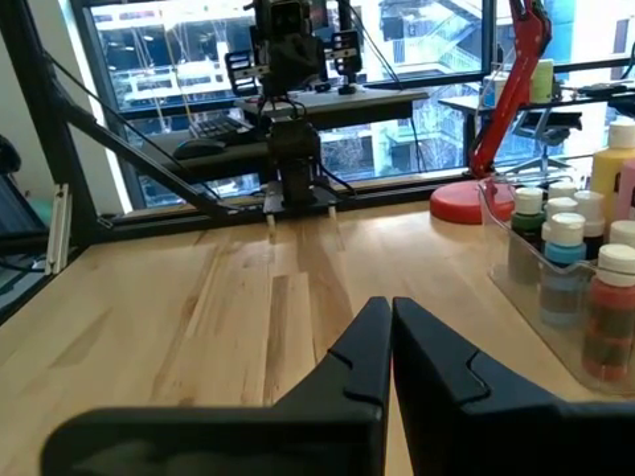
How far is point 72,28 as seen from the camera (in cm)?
326.1

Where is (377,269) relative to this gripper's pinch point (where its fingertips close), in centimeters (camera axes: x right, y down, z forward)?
(5.7, 2.1, 43.1)

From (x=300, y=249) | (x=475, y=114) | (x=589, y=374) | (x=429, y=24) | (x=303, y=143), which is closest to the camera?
(x=589, y=374)

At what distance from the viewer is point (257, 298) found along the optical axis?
0.511 m

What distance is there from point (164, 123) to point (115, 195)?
2.314 feet

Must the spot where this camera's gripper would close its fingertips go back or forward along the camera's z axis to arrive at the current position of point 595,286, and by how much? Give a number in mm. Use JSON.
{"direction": "forward", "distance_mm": 187}

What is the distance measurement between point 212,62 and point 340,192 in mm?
3083

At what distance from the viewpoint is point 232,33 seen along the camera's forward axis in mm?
3392

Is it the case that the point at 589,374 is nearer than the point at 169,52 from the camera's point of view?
Yes

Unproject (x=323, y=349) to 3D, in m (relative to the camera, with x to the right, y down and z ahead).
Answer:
(0.006, 0.104, 0.401)

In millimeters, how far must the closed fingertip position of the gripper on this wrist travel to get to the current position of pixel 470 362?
41

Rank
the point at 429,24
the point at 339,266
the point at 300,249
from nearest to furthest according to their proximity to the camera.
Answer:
the point at 339,266, the point at 300,249, the point at 429,24

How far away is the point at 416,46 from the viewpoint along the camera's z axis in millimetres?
3475

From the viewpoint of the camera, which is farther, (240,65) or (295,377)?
(240,65)

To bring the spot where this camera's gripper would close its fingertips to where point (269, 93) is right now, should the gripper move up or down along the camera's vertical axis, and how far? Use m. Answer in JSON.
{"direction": "up", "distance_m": 0.215}

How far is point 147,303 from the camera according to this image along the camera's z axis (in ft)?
1.750

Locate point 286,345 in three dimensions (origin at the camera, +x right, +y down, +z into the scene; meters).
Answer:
(-0.029, 0.103, 0.416)

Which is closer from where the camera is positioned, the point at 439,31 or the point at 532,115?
the point at 532,115

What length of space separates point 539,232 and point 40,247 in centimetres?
77.0

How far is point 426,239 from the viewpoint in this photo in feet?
1.977

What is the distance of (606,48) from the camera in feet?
11.021

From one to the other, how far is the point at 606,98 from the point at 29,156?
3.909 meters

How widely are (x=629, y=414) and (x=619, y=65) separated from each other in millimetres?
4427

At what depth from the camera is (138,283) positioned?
1.932 ft

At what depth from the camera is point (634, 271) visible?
0.276 m

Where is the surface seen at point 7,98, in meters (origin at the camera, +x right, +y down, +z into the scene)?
(-2.183, -0.987, 3.207)

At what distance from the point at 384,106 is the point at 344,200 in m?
0.534
